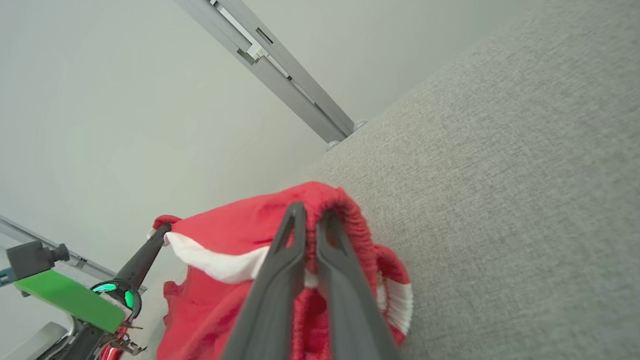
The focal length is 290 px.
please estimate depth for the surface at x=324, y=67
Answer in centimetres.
roughly 54.9 cm
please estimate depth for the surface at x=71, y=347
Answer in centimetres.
roughly 21.7 cm
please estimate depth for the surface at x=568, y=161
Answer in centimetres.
roughly 13.0 cm
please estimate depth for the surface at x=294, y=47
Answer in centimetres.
roughly 52.9 cm
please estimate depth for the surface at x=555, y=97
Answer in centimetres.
roughly 15.6 cm
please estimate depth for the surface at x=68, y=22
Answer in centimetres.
roughly 50.4 cm
